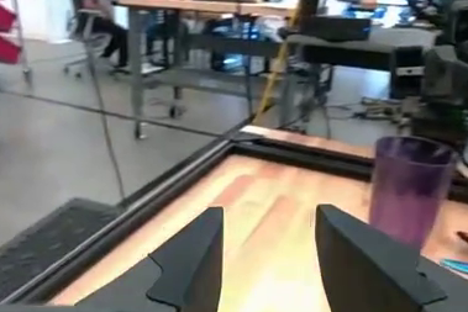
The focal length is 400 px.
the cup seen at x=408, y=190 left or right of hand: right
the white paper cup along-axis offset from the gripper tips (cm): can't see any white paper cup
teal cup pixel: not found
